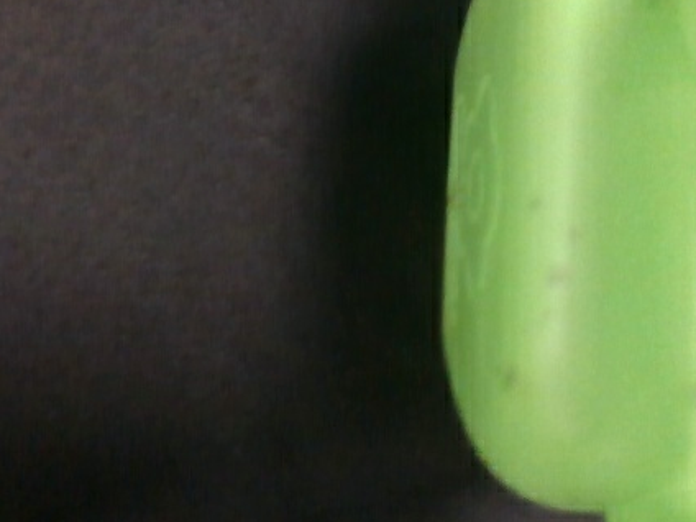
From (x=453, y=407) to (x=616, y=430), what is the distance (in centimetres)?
8.0

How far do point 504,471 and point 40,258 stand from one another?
0.117 metres

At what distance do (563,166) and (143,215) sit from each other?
11.0cm

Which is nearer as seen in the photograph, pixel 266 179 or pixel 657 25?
pixel 657 25

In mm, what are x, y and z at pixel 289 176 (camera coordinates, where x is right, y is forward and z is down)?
(-13, 226, -19)

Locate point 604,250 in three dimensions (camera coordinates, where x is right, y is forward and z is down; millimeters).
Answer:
(37, 145, -2)

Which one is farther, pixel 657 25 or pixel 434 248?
pixel 434 248

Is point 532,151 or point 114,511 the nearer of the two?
point 532,151

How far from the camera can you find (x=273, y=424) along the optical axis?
226 millimetres

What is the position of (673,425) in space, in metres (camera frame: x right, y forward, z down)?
(0.047, 0.147, 0.024)

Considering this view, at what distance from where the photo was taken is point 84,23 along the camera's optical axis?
22.4 cm

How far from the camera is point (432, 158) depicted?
226mm

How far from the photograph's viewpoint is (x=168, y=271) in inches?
8.87

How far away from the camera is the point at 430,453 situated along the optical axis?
0.227 metres

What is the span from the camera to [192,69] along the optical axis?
0.737 ft

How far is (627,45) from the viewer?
14.5 centimetres

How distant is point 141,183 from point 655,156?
0.121 metres

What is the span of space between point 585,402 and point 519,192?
0.033m

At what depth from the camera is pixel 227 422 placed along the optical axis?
226 millimetres

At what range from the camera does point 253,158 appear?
8.87 inches

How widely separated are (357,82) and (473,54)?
0.139 feet
